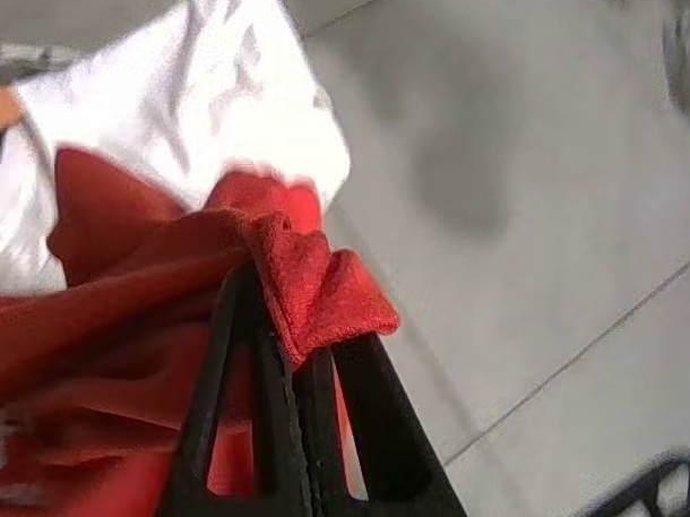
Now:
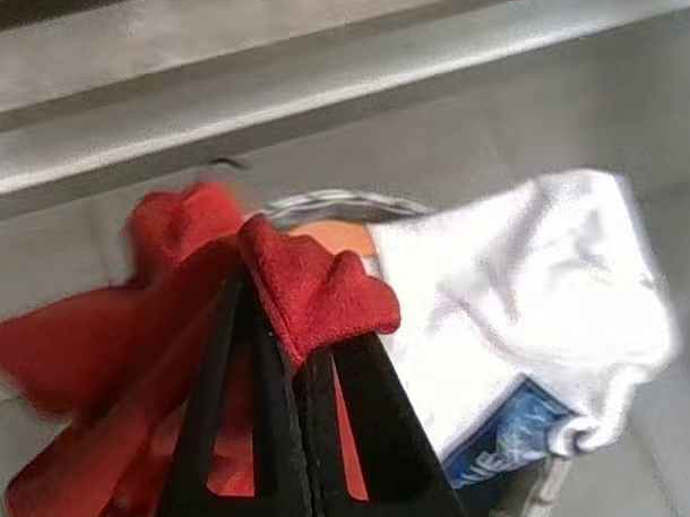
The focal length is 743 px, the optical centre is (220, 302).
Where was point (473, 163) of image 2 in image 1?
[161, 3]
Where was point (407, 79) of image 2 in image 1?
out of view
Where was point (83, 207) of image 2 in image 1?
out of view
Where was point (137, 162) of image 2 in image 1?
out of view
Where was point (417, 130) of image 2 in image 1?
out of view
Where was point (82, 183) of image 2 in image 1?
out of view
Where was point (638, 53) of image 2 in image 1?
out of view
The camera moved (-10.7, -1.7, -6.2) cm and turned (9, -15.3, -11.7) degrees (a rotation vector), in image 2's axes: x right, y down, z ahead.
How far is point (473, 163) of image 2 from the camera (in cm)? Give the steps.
Same point in image 1: (161, 3)
Lens distortion: small
Without the rotation = (161, 3) rotated by (-9, 15.3, 11.7) degrees = (407, 140)
Shift in x = 407 - 473 = -66 px
Pixels from centre = 407 - 220 = 187 px
Depth = (focal length * move right - pixels from centre * move ahead) / shift = (743 * (-10.7) - 187 * (-6.2)) / (-66) = (-7950.1 - (-1159.4)) / (-66) = -6790.7 / (-66) = 102.9 cm
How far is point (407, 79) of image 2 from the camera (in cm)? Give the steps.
Same point in image 1: out of view, so can't triangulate
Depth by eye ~ 98.8 cm
